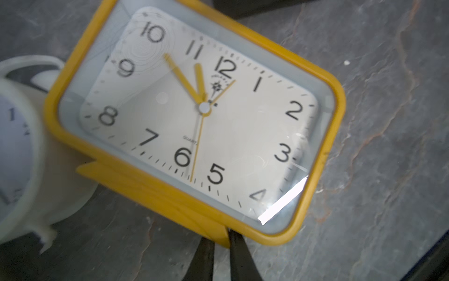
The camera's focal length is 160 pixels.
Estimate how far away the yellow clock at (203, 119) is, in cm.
8.7
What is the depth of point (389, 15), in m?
0.145
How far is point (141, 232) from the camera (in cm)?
11.5
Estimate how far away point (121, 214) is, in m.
0.115
